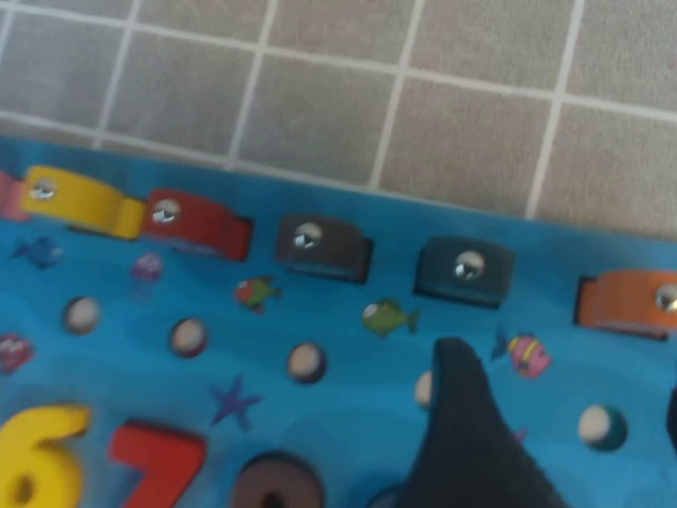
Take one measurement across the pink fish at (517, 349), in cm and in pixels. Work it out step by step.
Actual size ≈ 1.6 cm
Endpoints: (496, 338), (548, 366)
Size in the image = √((548 − 496)² + (366 − 338)²) = 59 px
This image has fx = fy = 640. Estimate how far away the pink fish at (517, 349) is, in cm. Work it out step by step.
Distance = focal length × actual size / size in the image = 640 × 1.6 / 59 = 17.4 cm
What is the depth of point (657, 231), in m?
0.186
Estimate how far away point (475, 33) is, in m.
0.204
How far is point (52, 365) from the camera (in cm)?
20.5
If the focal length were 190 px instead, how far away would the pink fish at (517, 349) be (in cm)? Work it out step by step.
Distance = focal length × actual size / size in the image = 190 × 1.6 / 59 = 5.2 cm
